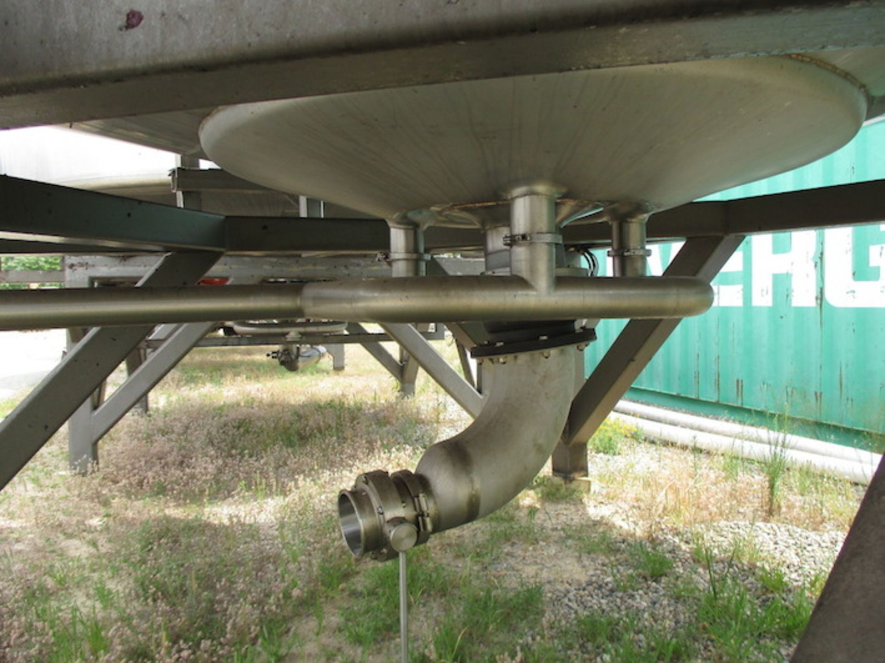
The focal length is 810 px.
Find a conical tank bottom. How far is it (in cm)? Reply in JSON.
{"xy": [545, 135], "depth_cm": 187.1}
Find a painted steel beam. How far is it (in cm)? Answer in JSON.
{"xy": [237, 267], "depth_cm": 479.9}
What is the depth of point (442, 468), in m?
2.511
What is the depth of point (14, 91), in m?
1.392
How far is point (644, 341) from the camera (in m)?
3.906
